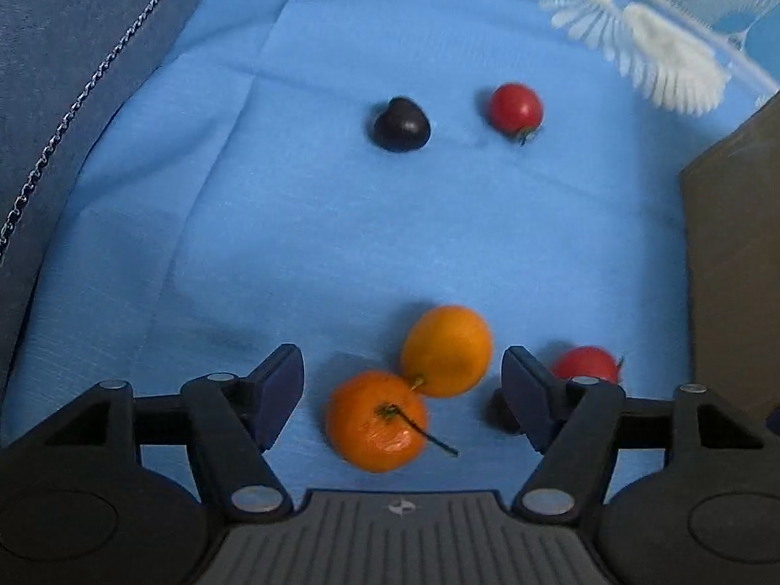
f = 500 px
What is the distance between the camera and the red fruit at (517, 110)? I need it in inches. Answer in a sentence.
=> The distance from the camera to the red fruit at (517, 110) comes out to 10.7 in.
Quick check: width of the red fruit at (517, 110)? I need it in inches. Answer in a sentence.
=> Side to side, the width of the red fruit at (517, 110) is about 1.3 in.
